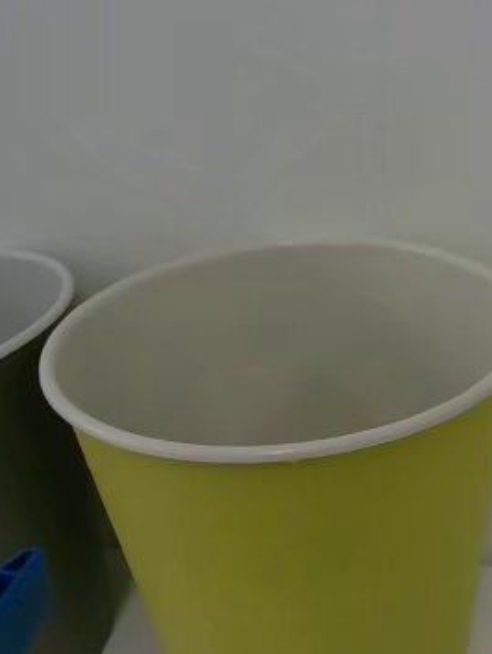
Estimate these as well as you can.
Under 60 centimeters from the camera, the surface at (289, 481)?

Yes.

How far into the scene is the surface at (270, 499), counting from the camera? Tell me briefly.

Approximately 24.0 centimeters.

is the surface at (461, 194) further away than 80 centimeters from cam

No.

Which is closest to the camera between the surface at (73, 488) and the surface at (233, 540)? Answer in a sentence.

The surface at (233, 540) is nearer.

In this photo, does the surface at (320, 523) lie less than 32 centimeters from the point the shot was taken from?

Yes.

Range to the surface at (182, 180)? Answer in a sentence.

I'd estimate 41.4 centimeters.

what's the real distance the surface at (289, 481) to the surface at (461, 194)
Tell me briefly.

Around 21.2 centimeters, point to point.

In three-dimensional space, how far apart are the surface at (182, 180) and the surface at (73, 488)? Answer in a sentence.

That's roughly 17.9 centimeters.

